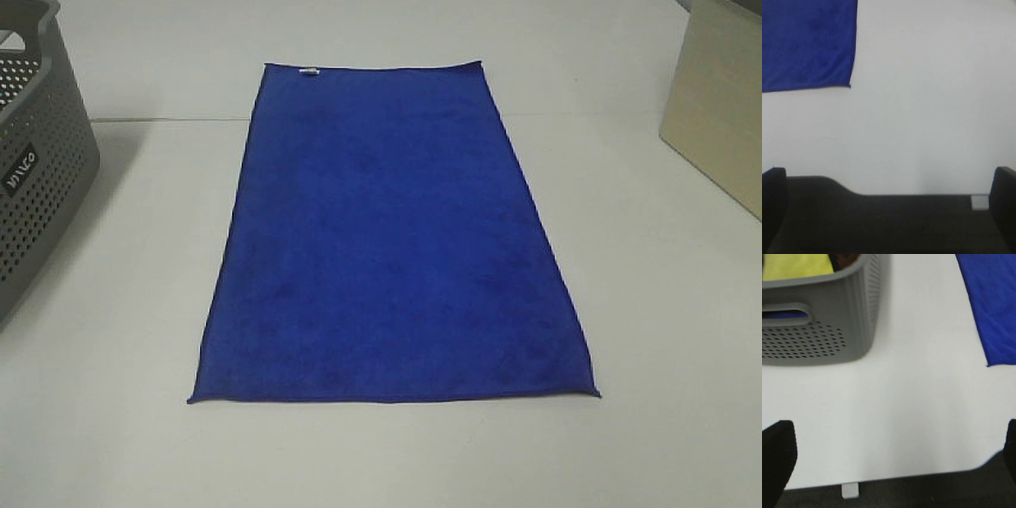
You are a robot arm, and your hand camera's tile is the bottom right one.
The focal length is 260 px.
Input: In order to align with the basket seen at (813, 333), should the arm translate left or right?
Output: left
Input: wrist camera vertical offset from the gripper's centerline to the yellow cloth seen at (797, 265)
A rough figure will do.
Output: up: 8 centimetres
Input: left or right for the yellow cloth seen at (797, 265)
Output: left
